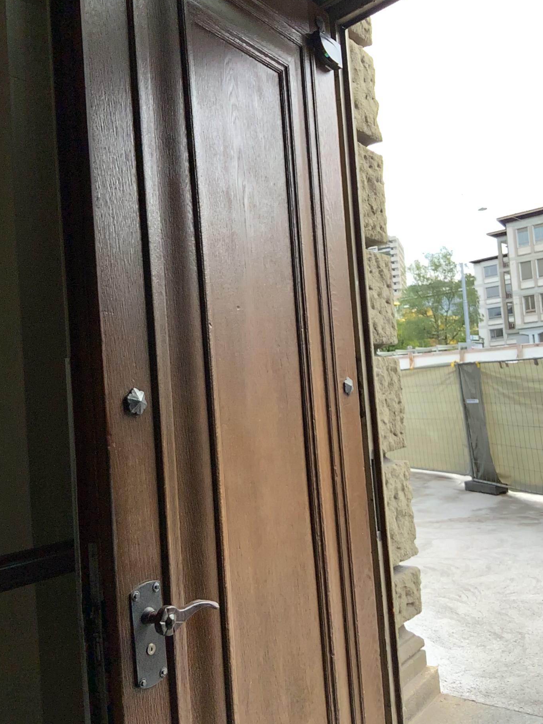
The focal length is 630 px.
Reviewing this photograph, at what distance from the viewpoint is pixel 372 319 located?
3047mm

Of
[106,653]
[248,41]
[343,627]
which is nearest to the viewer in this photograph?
[106,653]

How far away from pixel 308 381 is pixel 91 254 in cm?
85

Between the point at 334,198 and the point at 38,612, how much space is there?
1.78m

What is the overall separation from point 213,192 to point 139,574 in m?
0.98

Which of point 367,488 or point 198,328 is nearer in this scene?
point 198,328

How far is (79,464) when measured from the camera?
1.37 metres

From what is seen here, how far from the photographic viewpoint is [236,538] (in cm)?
165

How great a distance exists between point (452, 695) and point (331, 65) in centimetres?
279

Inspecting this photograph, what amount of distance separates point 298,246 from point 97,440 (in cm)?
98

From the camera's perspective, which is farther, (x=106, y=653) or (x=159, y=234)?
(x=159, y=234)

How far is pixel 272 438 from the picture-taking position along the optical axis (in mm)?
1829

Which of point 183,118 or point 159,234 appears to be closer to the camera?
point 159,234

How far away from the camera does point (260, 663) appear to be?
5.51ft

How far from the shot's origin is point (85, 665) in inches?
53.0

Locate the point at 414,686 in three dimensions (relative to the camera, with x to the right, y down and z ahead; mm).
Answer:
(669, 1519, 2971)

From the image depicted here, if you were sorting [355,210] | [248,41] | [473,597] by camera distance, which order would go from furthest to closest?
[473,597], [355,210], [248,41]

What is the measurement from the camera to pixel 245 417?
5.69 ft

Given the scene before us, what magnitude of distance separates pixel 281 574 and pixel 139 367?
0.77 meters

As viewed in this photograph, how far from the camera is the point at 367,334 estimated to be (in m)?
2.63

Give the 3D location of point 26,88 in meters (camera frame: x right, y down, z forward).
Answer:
(-0.89, -0.99, 2.29)

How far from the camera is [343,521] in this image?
6.82 ft

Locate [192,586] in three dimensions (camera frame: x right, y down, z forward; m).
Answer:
(-0.19, 0.53, 1.50)
